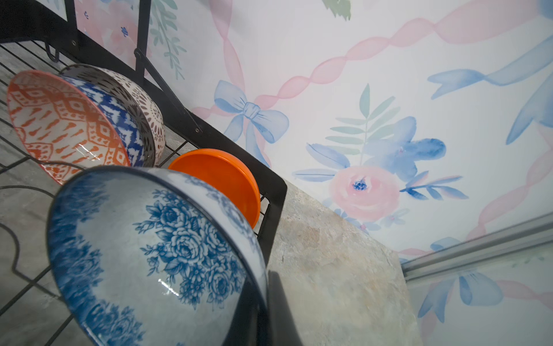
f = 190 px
d(the surface at column 139, row 216, the surface at column 172, row 320):
6.6 centimetres
d(the surface at column 481, row 219, the surface at column 345, row 243):
25.0 centimetres
d(the surface at column 70, row 255, the surface at column 468, row 194):
52.5 centimetres
the surface at column 139, row 216 distance from lens:
11.7 centimetres
lens-to-surface at column 172, row 320 distance:
12.4 centimetres
the surface at column 57, row 99 depth from viewpoint:
18.6 centimetres
